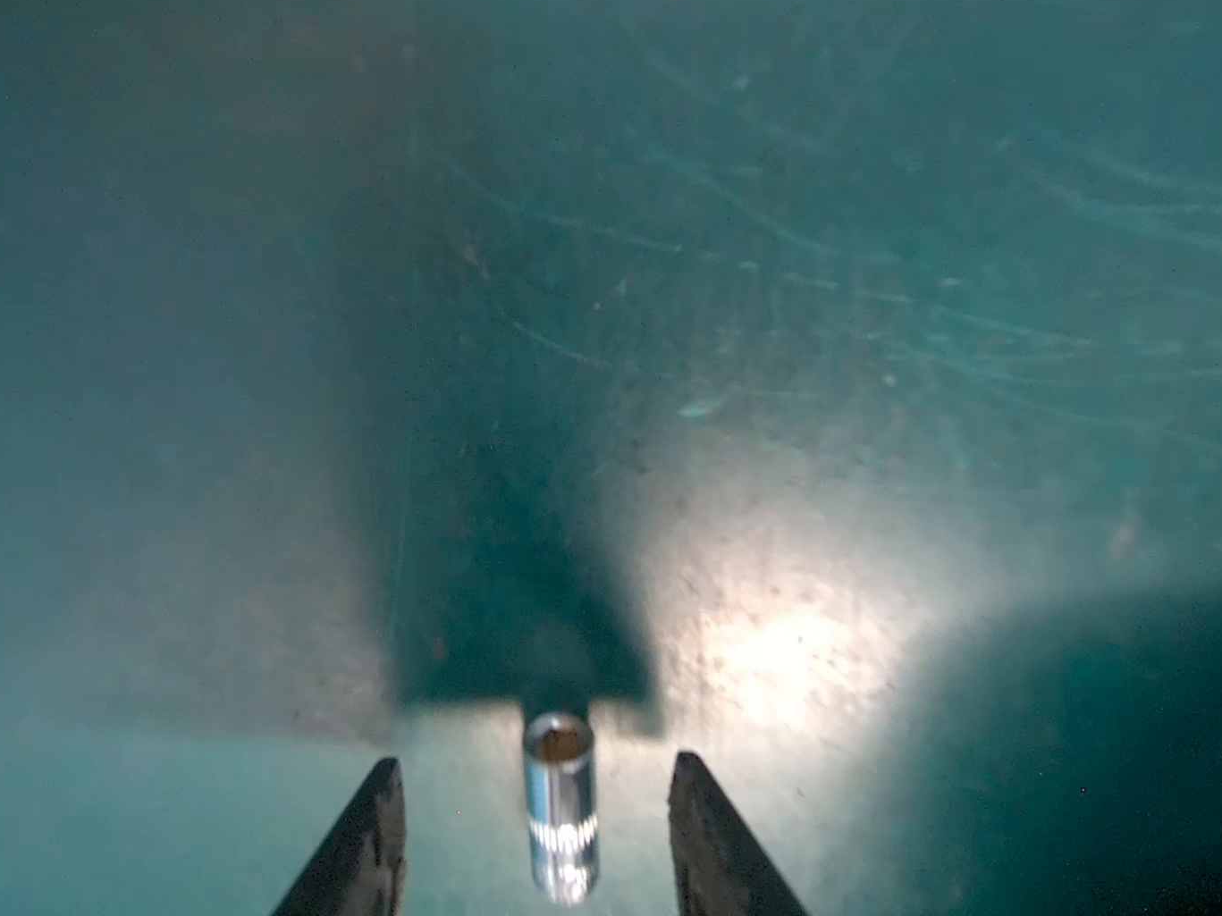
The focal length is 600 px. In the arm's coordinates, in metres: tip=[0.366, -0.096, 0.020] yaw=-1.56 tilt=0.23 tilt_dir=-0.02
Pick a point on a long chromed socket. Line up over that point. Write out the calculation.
Long chromed socket: pixel (560, 810)
Spot straight below the gripper: (541, 734)
Gap right in the image ≈ 0.003 m
Gap up in the image ≈ -0.010 m
Image right, in the arm's axes = (cos(yaw), sin(yaw)) = (cos(-1.56), sin(-1.56)) = (0.011, -1.000)
Image up, in the arm's axes = (-sin(yaw), cos(yaw)) = (1.000, 0.011)
Move = gap right * image right + gap up * image up = 0.003 * (0.011, -1.000) + (-0.010) * (1.000, 0.011) = (-0.010, -0.003) m
New position = tip + move = (0.366, -0.096) + (-0.010, -0.003) = (0.356, -0.099) m
Length of the move = sqrt((-0.010)^2 + (-0.003)^2) = 0.010 m
Lined up before moving (within 0.02 m)? 0.010 < 0.02, so yes
